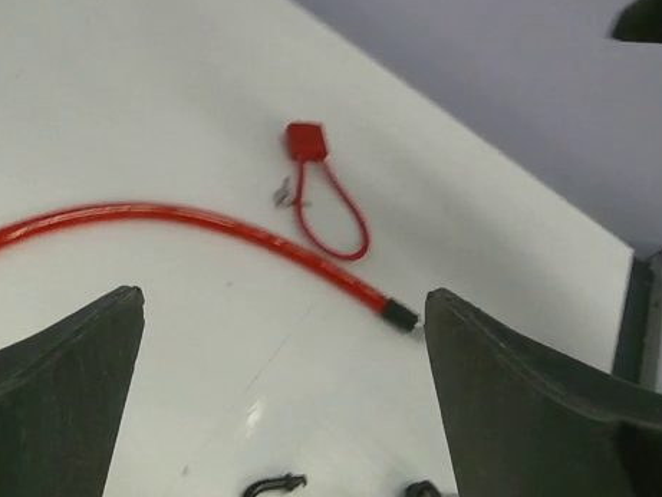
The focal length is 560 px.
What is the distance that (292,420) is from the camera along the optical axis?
35.4 cm

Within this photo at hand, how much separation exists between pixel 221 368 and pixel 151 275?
0.079 meters

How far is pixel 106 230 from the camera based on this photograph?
375mm

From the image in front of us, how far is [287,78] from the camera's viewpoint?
0.557 metres

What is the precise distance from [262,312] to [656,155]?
484mm

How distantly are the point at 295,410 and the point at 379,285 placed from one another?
0.132 m

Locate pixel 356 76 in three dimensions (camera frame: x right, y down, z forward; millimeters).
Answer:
(28, -187, 605)

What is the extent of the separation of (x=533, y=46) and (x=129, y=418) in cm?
54.7

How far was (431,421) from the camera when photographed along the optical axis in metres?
0.396

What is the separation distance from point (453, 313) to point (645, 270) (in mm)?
614

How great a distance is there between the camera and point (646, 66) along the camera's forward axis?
575 millimetres

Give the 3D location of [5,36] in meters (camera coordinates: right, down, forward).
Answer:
(-0.270, -0.176, 0.437)

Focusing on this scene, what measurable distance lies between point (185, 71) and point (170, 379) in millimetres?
296

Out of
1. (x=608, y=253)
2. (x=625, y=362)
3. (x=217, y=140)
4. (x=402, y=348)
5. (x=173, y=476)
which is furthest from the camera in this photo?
(x=608, y=253)

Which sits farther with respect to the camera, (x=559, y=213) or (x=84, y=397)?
(x=559, y=213)

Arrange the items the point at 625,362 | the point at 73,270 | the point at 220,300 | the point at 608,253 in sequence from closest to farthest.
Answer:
the point at 73,270 → the point at 220,300 → the point at 625,362 → the point at 608,253

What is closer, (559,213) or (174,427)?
(174,427)

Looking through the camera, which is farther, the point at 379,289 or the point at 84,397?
the point at 379,289

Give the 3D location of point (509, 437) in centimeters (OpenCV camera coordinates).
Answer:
(3.0, 3.2, 9.6)

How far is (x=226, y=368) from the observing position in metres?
0.355

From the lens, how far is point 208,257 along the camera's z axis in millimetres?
397

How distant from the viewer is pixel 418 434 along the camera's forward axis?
0.386 meters

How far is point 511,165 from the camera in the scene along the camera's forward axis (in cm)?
62.8
